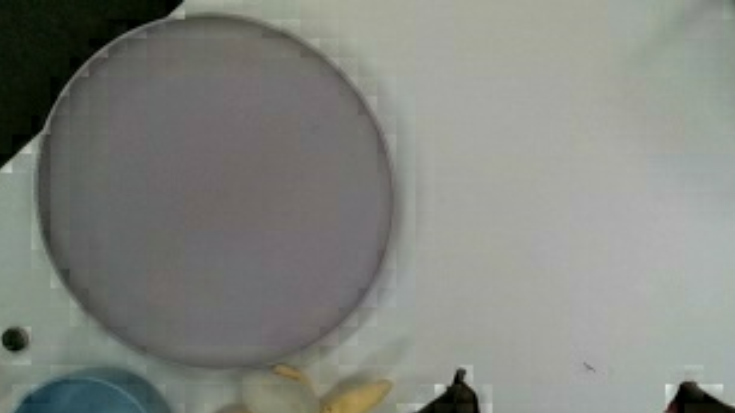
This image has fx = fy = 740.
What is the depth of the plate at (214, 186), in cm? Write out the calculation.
Physical size ~ 24.3 cm
Edge pixels: (37, 190), (392, 190)
Size in the image = 392 - 37 = 355 px
Depth = focal length * physical size / size in the image = 740 * 24.3 / 355 = 50.7 cm
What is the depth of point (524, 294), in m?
0.53
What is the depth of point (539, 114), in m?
0.54
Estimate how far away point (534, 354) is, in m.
0.53
